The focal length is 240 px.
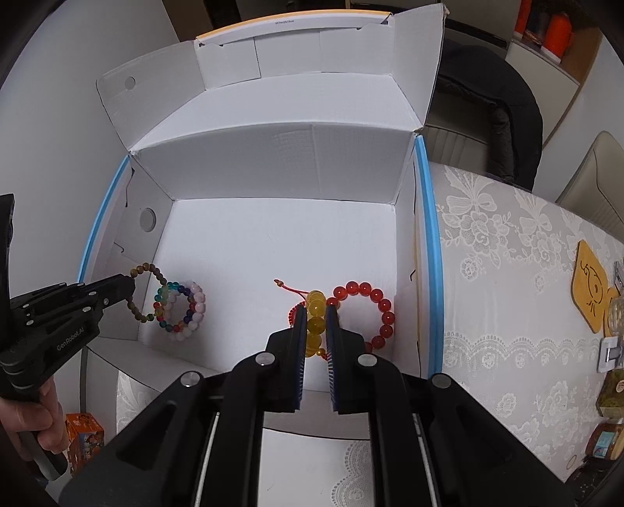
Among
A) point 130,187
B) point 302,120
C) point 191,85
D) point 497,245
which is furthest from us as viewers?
point 191,85

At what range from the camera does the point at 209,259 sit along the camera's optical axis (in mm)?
279

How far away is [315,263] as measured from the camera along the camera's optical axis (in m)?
0.266

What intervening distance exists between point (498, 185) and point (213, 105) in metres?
0.431

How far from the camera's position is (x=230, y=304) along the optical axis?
257mm

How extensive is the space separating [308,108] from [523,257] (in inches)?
13.11

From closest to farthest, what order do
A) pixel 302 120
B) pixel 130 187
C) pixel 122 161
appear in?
pixel 302 120 < pixel 122 161 < pixel 130 187

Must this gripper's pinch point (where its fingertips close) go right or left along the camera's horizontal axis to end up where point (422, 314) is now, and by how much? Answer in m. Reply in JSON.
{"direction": "right", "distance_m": 0.068}

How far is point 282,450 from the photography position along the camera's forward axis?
19.6 cm

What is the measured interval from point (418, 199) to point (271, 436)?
10.90 inches

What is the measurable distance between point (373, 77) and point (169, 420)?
42.0cm

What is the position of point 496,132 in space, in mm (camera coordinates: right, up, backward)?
(285, 195, -268)

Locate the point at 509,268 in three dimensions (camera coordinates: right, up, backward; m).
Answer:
(0.251, -0.019, -0.242)

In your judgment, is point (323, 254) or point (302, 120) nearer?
point (302, 120)

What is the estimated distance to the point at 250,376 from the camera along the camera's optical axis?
6.4cm

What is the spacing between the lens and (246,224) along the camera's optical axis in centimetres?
29.2

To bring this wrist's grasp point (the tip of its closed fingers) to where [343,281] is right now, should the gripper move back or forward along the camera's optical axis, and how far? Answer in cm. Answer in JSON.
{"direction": "forward", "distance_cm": 12.7}

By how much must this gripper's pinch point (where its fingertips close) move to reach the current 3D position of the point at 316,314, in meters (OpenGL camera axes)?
(-0.002, 0.003, 0.000)

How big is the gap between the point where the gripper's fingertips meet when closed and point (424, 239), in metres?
0.088

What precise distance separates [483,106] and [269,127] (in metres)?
0.327

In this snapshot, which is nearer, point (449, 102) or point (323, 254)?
point (323, 254)

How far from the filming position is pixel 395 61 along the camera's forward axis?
0.848ft

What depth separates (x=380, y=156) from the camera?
211 millimetres

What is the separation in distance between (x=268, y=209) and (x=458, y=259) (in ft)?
0.798

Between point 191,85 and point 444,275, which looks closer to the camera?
point 444,275

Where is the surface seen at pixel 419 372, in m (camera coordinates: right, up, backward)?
(0.067, -0.079, -0.137)

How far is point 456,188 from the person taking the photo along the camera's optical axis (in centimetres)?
28.9
